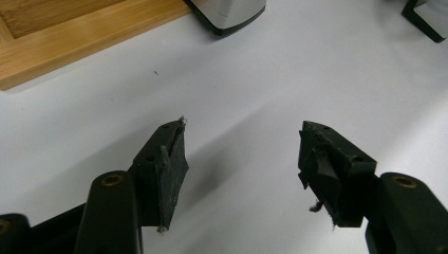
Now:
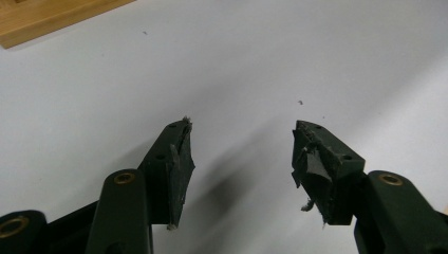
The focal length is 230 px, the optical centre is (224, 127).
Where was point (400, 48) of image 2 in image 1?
[400, 94]
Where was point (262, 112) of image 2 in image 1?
[272, 164]
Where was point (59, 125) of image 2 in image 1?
[69, 181]
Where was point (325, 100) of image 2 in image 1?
hidden
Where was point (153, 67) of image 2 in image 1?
[165, 113]
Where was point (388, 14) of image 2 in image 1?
[391, 56]
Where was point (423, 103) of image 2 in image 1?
[414, 152]
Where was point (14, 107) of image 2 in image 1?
[18, 161]
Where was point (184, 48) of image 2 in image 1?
[196, 91]
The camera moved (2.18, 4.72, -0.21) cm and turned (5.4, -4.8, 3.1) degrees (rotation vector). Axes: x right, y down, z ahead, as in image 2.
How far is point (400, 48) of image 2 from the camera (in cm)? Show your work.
Match in image 1: (400, 94)
Lens distortion: small
With the camera's turn undone = (400, 94) rotated by (-5.4, 4.8, -3.1) degrees = (429, 104)
Parallax in y = 104 - 48 = 56 px
Pixels from centre = 104 - 127 = -23 px
Depth = (focal length * move down - pixels from centre * move ahead) / parallax = (230 * 4.72 - (-23) * (-0.21)) / 56 = (1085.6 - 4.83) / 56 = 1080.77 / 56 = 19.3 cm
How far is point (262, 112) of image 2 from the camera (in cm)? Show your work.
Match in image 1: (272, 164)
Lens distortion: small
With the camera's turn undone = (272, 164) rotated by (-5.4, 4.8, -3.1) degrees = (296, 184)
Parallax in y = 184 - 112 = 72 px
Pixels from centre = 184 - 127 = 57 px
Depth = (focal length * move down - pixels from centre * move ahead) / parallax = (230 * 4.72 - 57 * (-0.21)) / 72 = (1085.6 - (-11.97)) / 72 = 1097.57 / 72 = 15.2 cm
